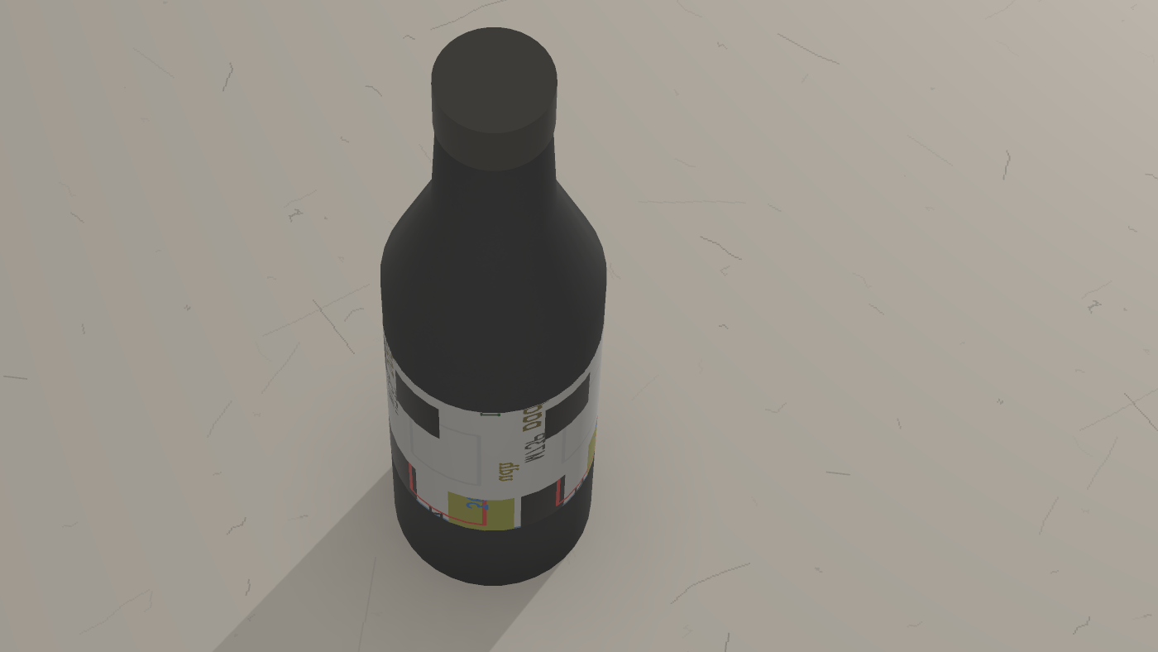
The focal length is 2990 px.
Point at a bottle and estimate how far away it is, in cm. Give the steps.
Position in the image: (493, 326)
Opposite edges: (382, 306), (604, 306)
Apparent size = 604 - 382 = 222 px
True size ≈ 5.8 cm
Distance = focal length × true size / apparent size = 2990 × 5.8 / 222 = 78.1 cm
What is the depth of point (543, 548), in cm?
88.5
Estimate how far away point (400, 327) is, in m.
0.782
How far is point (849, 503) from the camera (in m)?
0.915
